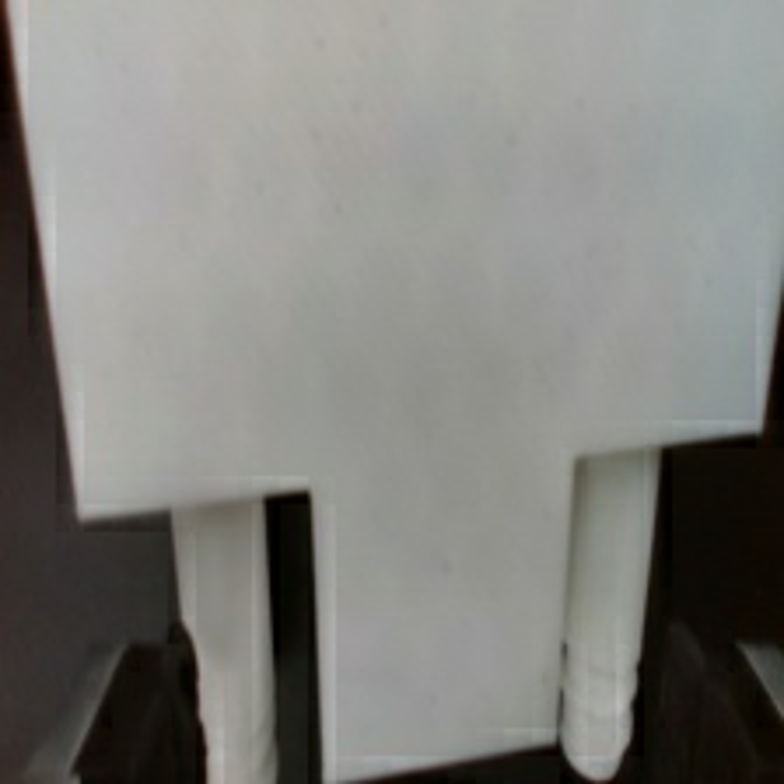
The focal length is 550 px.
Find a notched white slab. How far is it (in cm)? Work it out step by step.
Location: (386, 246)
Opposite edges: (64, 390), (757, 390)
Size in pixels = 757 - 64 = 693 px
True size ≈ 10.3 cm
Depth = focal length × true size / size in pixels = 550 × 10.3 / 693 = 8.2 cm
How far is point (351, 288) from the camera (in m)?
0.076
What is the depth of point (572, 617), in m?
0.101
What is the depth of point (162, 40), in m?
0.067
